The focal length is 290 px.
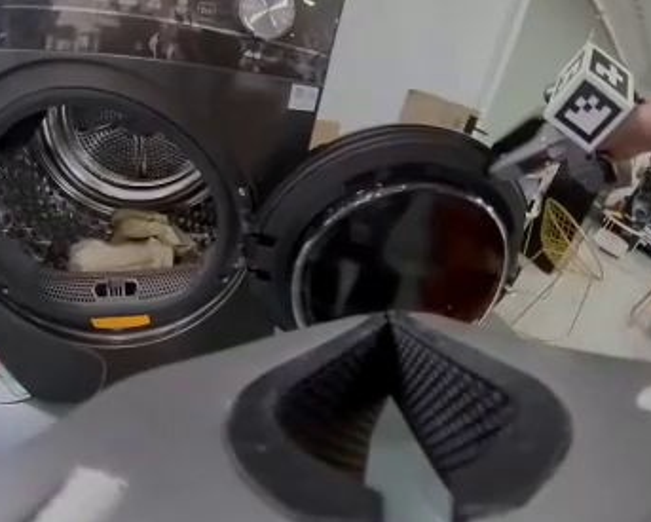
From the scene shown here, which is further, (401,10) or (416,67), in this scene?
(416,67)

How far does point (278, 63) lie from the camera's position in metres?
0.287

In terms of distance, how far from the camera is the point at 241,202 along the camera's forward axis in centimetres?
40.9

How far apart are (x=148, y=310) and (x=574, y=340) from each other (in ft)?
6.726

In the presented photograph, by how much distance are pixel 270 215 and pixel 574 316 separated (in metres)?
2.160

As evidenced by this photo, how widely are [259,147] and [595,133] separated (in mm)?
398

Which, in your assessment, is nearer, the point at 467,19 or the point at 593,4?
the point at 467,19

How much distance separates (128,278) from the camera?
1.589 feet

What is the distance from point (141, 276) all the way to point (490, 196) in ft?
1.931

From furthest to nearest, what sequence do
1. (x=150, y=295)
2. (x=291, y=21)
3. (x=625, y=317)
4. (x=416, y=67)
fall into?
(x=625, y=317), (x=416, y=67), (x=150, y=295), (x=291, y=21)

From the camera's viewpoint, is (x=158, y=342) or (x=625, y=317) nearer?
(x=158, y=342)

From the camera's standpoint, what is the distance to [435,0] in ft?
2.882

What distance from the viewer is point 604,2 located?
4.026 ft

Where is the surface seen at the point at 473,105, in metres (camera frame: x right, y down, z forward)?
(0.902, -0.926, 1.408)

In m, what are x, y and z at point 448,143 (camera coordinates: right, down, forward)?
(0.154, -0.143, 0.312)

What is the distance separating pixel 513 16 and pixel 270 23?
1839mm

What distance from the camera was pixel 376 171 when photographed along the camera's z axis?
1.097 feet

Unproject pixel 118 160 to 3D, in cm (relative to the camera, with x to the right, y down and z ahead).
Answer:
(-58.6, -24.0, 69.8)

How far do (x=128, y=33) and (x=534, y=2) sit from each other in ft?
7.700

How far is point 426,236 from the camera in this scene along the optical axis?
379 mm

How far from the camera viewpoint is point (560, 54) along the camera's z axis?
1.514 m

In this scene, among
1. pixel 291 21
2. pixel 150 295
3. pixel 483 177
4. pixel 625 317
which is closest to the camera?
pixel 291 21

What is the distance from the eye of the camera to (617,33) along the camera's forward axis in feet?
4.959
